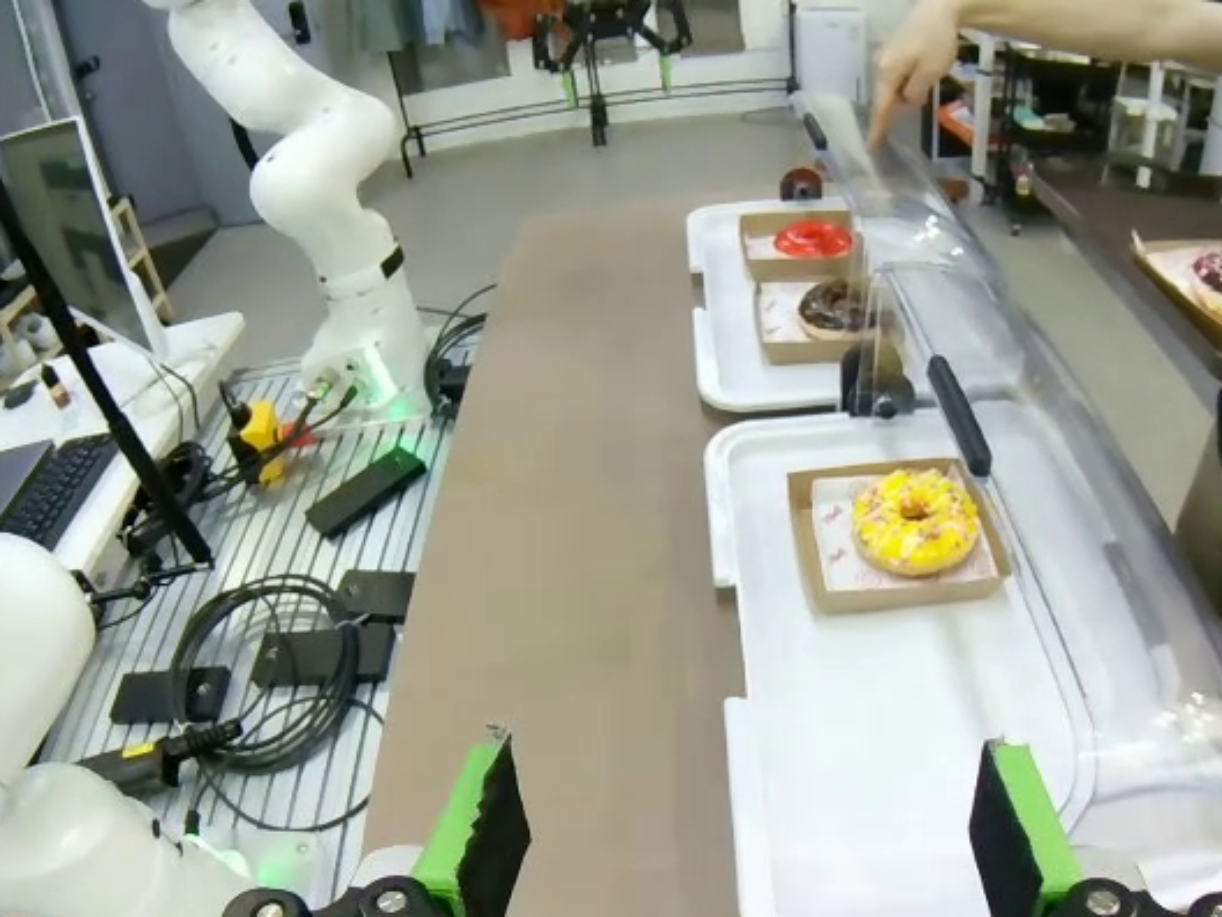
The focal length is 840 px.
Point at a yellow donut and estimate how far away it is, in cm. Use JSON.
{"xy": [917, 524], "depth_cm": 59.9}
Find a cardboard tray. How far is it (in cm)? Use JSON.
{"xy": [977, 577], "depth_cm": 57.6}
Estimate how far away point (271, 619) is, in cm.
81.3
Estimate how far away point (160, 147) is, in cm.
354.4
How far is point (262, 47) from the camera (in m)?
0.75
